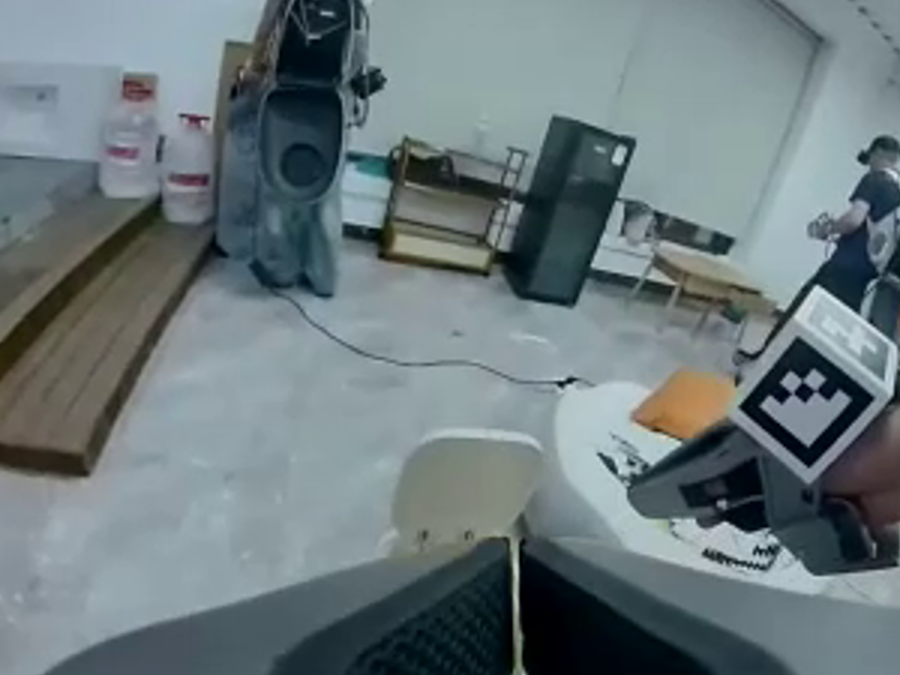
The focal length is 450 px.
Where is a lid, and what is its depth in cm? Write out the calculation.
Pixel: (463, 487)
Endpoints: (395, 494), (539, 484)
Span in the image = √((539 - 395)² + (494 - 484)²) = 144 px
Real span ≈ 19.4 cm
Distance from the camera = focal length × real span / span in the image = 450 × 19.4 / 144 = 60.6 cm
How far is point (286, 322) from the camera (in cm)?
169.2
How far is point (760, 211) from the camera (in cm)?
385.2
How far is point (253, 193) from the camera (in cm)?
188.1
